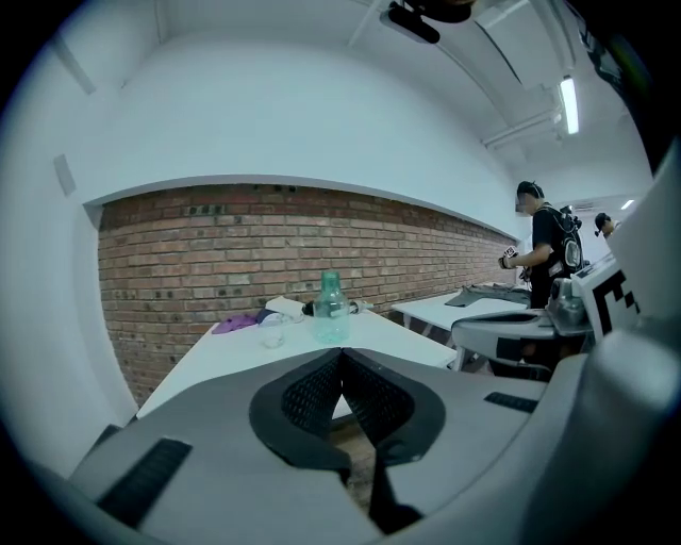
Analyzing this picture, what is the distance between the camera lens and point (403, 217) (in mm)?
1060

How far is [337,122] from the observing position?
70.8 cm

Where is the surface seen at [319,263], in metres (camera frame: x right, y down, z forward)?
(-0.103, -0.036, 0.844)

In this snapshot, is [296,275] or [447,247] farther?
[447,247]

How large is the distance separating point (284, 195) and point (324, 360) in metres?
0.85

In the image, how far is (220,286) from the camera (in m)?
0.66

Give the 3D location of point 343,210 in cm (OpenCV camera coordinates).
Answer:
(2.3, -34.5, 88.8)

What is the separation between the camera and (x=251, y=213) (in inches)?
27.88

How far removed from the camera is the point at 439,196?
3.363ft

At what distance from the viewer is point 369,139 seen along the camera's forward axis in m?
0.79

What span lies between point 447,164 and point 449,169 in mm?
50

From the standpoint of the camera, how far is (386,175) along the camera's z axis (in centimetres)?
83.3

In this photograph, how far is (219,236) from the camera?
2.149 feet

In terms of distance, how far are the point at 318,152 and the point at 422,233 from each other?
36.18 inches

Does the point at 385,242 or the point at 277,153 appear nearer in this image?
the point at 277,153

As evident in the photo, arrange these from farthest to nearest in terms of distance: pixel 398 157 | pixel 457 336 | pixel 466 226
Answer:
pixel 466 226 > pixel 398 157 > pixel 457 336

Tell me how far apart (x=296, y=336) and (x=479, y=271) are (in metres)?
2.08

